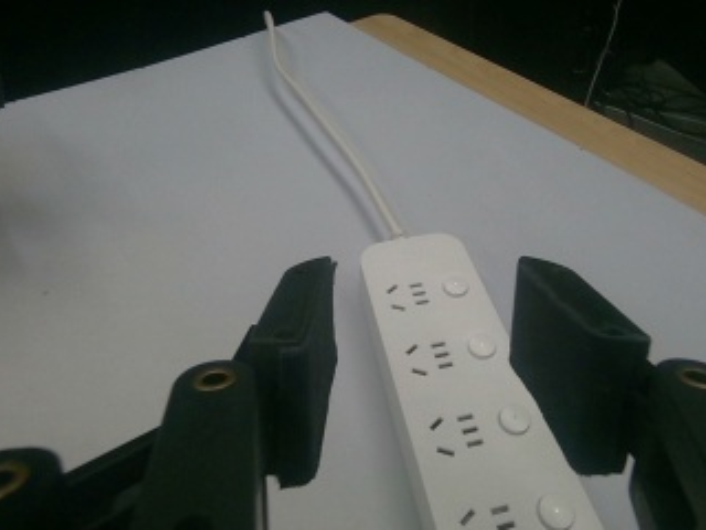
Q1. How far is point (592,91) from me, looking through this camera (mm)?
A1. 1793 millimetres.

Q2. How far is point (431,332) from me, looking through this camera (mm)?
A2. 256 millimetres.

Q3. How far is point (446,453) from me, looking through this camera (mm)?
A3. 213 millimetres.

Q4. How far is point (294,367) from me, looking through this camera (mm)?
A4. 70 millimetres.

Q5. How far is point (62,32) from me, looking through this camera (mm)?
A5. 522 millimetres.

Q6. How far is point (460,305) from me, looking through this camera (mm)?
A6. 268 millimetres.

